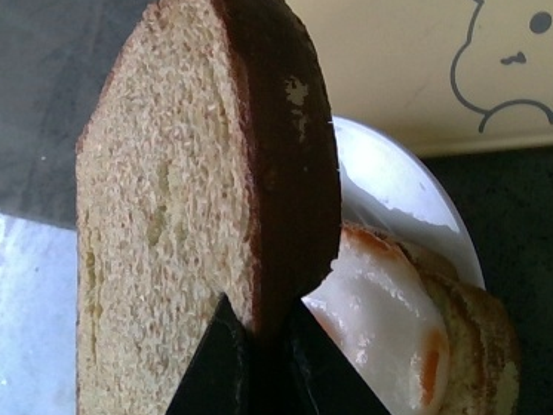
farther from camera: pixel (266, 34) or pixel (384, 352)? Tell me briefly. Pixel (384, 352) sits farther back.
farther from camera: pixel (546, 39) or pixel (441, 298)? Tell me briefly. Pixel (546, 39) sits farther back.
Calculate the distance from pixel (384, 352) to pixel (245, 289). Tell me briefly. Somewhere around 10.2cm.
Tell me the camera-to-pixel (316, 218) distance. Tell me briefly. I'd estimate 9.4cm.
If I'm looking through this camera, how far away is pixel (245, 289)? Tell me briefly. It's 9.0cm away.
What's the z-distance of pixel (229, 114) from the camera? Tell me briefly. Estimated at 9.6cm.
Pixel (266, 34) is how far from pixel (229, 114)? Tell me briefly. Approximately 1.6cm.
